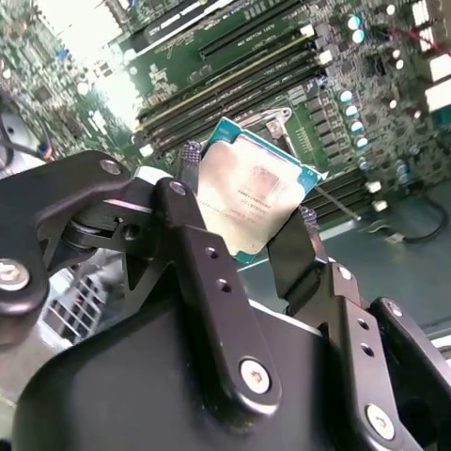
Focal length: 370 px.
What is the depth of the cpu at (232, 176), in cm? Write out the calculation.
True size ≈ 4.3 cm
Opposite edges: (204, 153), (285, 221)
Size in the image = √((285 − 204)² + (221 − 153)²) = 106 px
Distance = focal length × true size ÷ size in the image = 370 × 4.3 ÷ 106 = 15.0 cm
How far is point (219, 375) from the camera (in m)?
0.060
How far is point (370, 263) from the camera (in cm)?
29.6
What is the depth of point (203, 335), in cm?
6.7
